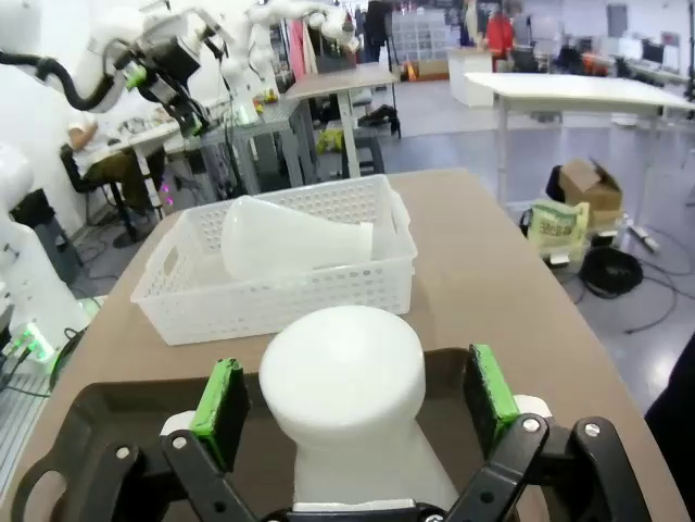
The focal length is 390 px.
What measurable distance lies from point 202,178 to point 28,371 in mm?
1779

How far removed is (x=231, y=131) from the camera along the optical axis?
1986mm

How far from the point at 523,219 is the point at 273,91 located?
6.132 ft

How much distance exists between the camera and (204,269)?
20.53 inches

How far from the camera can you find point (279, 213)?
443 millimetres

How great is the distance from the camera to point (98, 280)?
2351mm

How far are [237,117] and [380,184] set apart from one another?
1793 millimetres

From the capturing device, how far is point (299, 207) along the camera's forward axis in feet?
1.716

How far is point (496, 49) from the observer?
4.633 metres

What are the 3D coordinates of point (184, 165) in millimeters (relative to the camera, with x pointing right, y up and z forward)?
(-1291, 827, 2838)

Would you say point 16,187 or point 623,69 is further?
point 623,69

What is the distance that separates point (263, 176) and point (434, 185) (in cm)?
221.1

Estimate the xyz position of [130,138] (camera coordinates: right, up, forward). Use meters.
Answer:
(-1.303, 0.793, 2.021)

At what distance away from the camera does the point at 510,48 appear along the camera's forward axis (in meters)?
4.649

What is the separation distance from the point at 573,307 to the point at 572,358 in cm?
7.2

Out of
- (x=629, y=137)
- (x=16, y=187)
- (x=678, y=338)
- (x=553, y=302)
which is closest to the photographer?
(x=553, y=302)

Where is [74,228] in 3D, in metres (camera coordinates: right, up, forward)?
(-2.456, 0.381, 2.924)

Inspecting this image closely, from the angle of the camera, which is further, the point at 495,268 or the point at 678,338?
the point at 678,338

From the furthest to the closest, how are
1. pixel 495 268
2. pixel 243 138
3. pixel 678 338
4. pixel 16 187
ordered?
pixel 243 138 > pixel 678 338 > pixel 16 187 > pixel 495 268

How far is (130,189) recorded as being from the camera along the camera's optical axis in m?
2.356

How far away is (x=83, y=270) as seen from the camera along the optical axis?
2.500 m

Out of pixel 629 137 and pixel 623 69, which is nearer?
pixel 629 137

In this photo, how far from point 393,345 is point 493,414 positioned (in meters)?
0.037
